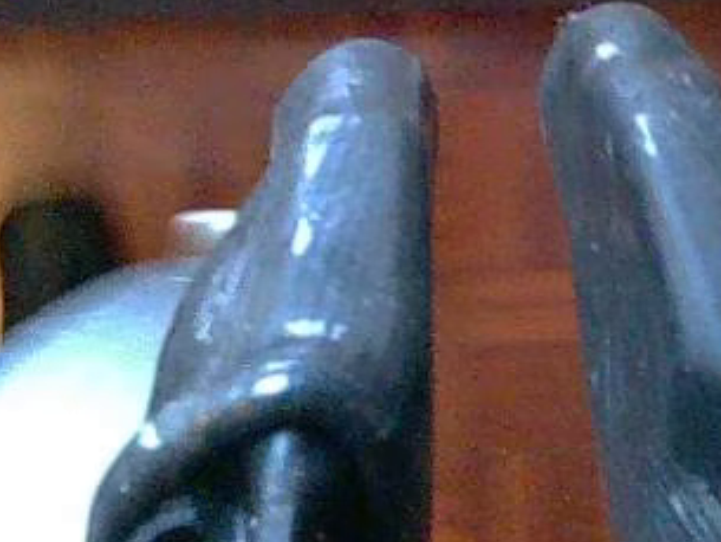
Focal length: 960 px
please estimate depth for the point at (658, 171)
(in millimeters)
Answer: 64 mm
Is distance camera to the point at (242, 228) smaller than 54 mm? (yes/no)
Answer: No
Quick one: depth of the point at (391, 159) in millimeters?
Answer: 69 mm
